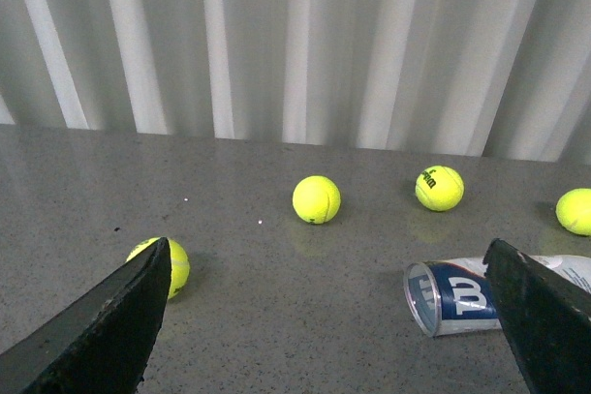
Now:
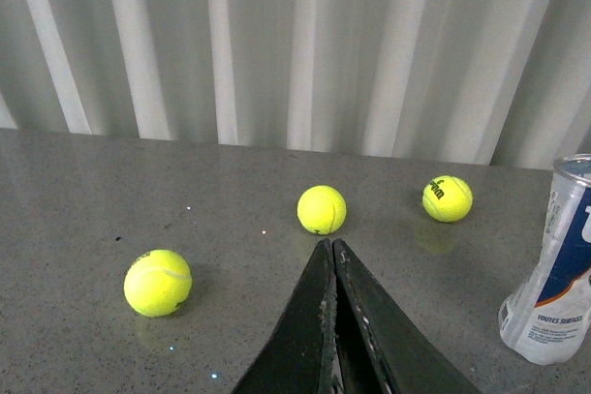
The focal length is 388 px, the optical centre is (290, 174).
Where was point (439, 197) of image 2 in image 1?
[431, 187]
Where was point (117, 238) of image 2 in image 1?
[116, 229]
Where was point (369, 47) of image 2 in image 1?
[362, 41]
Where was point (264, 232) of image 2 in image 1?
[260, 222]
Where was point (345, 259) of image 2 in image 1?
on the gripper
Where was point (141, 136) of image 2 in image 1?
[139, 130]
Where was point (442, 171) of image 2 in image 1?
[435, 163]
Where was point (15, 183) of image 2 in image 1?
[14, 177]
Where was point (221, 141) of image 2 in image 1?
[217, 135]
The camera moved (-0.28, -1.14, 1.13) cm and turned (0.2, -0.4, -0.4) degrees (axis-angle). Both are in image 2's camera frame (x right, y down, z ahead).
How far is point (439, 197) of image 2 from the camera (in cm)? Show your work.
In image 1: (431, 187)
Lens distortion: small
With the camera's turn undone = (431, 187) rotated by (-0.2, 0.4, 0.4) degrees = (434, 189)
Parallax in y = 189 − 197 = -8 px, too small to triangulate
Depth ≈ 56.2 cm
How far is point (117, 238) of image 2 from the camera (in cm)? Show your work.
In image 1: (116, 229)
Lens distortion: small
With the camera's turn undone = (116, 229) rotated by (-0.2, 0.4, 0.4) degrees = (119, 229)
Parallax in y = 229 − 238 = -9 px, too small to triangulate
Depth ≈ 51.1 cm
